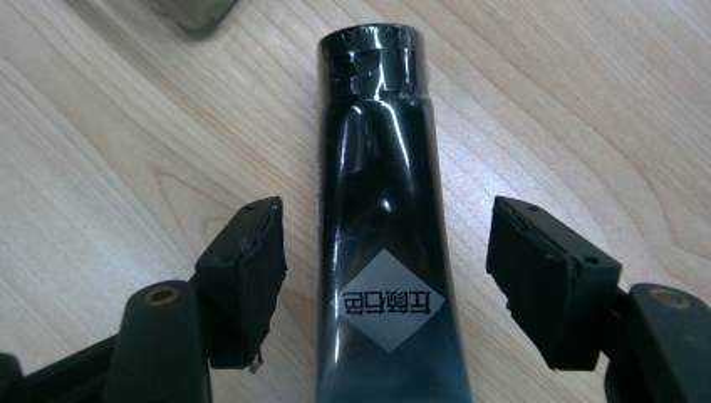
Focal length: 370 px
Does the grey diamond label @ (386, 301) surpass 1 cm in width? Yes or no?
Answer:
yes
